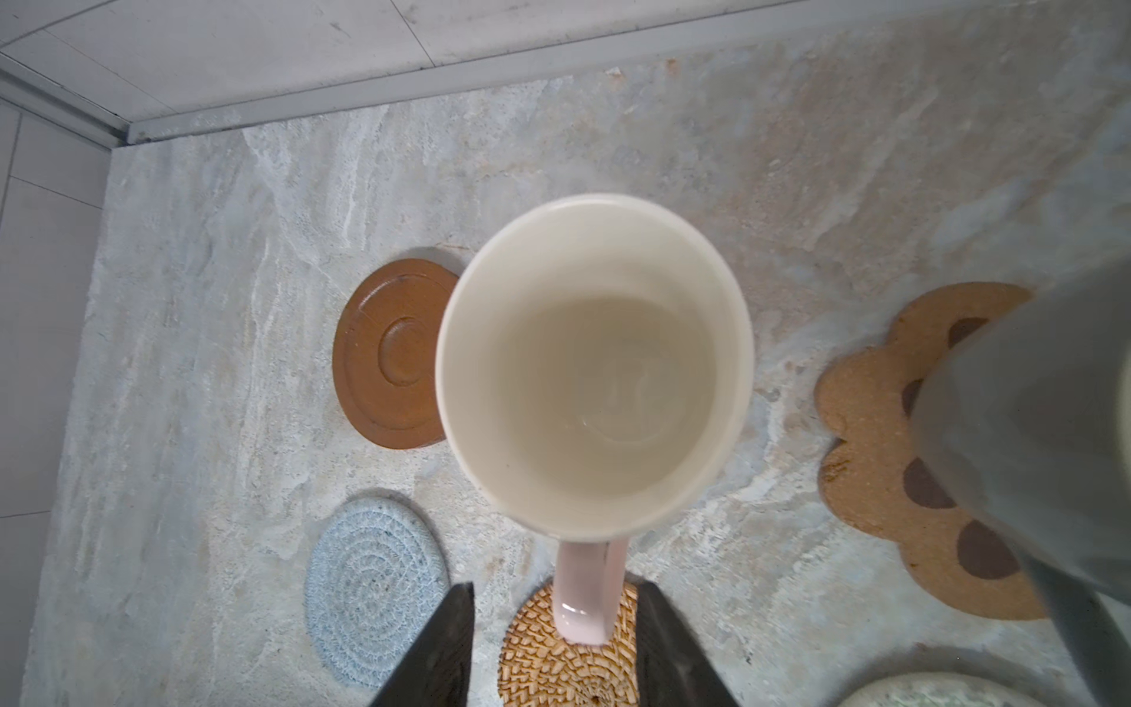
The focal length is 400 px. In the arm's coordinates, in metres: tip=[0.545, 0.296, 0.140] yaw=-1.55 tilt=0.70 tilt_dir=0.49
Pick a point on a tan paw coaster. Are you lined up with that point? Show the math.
Tan paw coaster: pixel (882, 428)
Where the gripper would land if lowered vertically: (562, 585)
Gap right in the picture ≈ 0.109 m
Gap up in the picture ≈ 0.042 m
Picture right, in the arm's axes = (cos(yaw), sin(yaw)) = (cos(-1.55), sin(-1.55)) = (0.021, -1.000)
Picture up, in the arm's axes = (-sin(yaw), cos(yaw)) = (1.000, 0.021)
Move = gap right * picture right + gap up * picture up = 0.109 * (0.021, -1.000) + 0.042 * (1.000, 0.021) = (0.044, -0.108) m
New position = tip + move = (0.545, 0.296) + (0.044, -0.108) = (0.589, 0.188) m
Length of the move = sqrt(0.044^2 + (-0.108)^2) = 0.117 m
Lined up (within 0.02 m)? 0.117 >= 0.02, so no
